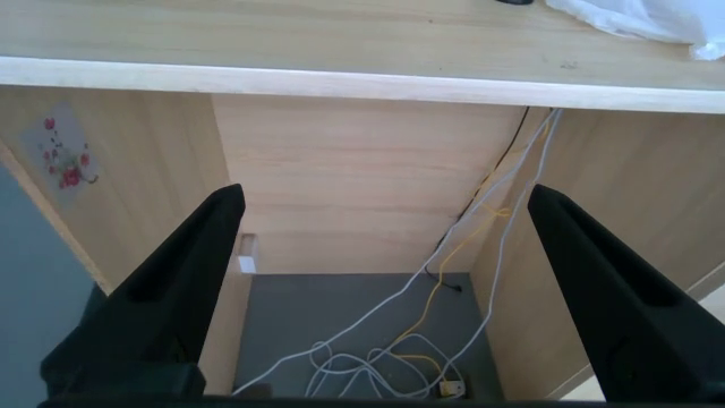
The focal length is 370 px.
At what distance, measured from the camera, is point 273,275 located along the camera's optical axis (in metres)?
1.21

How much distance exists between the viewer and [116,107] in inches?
16.24

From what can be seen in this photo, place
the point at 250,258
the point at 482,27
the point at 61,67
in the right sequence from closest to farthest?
the point at 61,67, the point at 482,27, the point at 250,258

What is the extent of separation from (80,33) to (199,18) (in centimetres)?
8.4

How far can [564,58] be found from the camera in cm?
28.7

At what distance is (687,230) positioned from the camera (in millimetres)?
529

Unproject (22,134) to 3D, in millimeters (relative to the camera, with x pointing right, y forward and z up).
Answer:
(-268, 289, 65)

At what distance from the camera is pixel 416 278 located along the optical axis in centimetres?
123.2

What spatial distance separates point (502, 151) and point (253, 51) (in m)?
0.76

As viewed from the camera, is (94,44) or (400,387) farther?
(400,387)

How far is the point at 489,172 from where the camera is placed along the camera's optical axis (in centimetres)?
93.7

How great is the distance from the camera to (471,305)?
118.6 cm

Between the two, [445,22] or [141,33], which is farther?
[445,22]

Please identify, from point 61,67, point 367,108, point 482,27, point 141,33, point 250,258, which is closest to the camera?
point 61,67

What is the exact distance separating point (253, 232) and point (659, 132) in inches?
36.70

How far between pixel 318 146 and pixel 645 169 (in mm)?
621

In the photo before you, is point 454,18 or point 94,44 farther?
point 454,18

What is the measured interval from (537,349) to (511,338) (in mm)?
114

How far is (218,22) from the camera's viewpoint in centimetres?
29.7

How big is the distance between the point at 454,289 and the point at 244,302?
66.6cm

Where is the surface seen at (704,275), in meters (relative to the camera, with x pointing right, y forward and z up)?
(0.484, 0.512, -0.085)

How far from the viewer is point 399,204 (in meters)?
1.01

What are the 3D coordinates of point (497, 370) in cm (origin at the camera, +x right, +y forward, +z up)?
(40.2, 107.0, -45.3)
